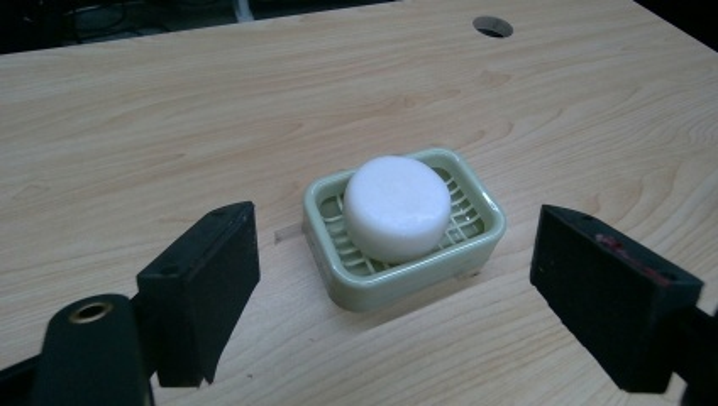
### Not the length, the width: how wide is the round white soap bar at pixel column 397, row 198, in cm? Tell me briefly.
Something like 6.1cm.

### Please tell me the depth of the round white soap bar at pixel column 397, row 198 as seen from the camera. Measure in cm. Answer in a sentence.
I'd estimate 21.5cm.

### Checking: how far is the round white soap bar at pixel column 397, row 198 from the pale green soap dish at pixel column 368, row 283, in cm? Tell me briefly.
Just about 5.1cm.

